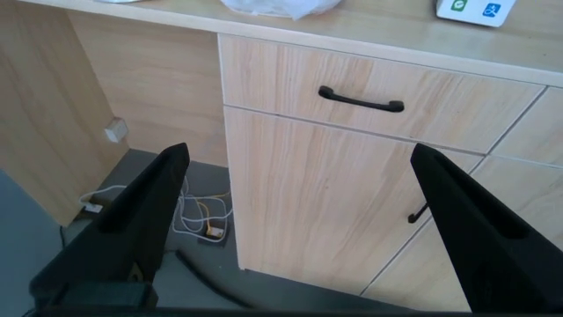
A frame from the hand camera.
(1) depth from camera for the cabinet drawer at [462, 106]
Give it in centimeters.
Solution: 39.8 centimeters
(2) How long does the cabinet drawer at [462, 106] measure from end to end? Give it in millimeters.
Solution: 418 millimeters
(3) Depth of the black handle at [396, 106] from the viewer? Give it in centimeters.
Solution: 40.5 centimeters
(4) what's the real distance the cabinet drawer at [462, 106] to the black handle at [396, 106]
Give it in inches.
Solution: 3.5 inches
